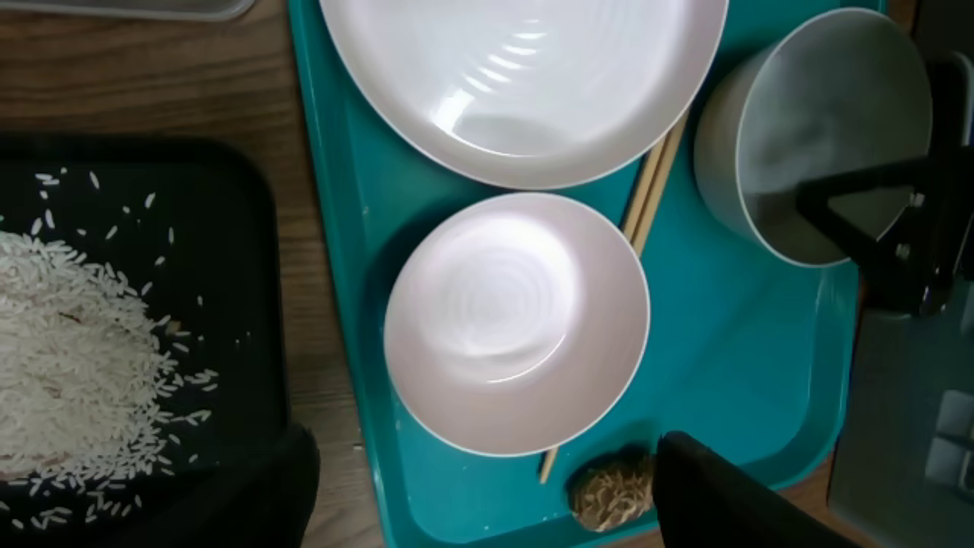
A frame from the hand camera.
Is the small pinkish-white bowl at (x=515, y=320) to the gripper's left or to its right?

right

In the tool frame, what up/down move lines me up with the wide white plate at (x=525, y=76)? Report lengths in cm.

up by 5.4 cm

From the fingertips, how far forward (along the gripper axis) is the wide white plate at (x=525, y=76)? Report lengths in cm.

17.9 cm

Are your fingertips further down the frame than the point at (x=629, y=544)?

no

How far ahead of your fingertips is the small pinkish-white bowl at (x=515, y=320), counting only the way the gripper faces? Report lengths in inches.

5.8 in

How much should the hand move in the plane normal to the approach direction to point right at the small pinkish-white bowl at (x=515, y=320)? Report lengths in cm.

right by 1.4 cm, then down by 6.0 cm

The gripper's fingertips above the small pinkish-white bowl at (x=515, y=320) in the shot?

no

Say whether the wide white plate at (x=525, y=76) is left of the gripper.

no

